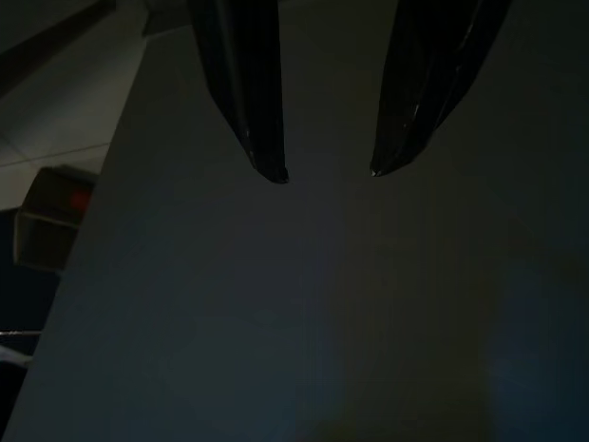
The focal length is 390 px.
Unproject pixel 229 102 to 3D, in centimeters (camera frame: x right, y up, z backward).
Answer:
(-1.3, 2.4, -7.8)

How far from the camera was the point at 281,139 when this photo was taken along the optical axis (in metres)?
0.094

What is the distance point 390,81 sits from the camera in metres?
0.091

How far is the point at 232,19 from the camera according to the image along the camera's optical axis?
6.3cm

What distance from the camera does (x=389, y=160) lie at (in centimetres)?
9.8

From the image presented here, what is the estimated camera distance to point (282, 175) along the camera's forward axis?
0.350ft

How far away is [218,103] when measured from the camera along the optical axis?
0.081 m

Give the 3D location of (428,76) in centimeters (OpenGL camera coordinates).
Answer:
(2.5, 2.7, -7.2)

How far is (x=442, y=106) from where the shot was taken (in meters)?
0.079

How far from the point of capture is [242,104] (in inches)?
3.02

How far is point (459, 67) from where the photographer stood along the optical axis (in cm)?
7.2
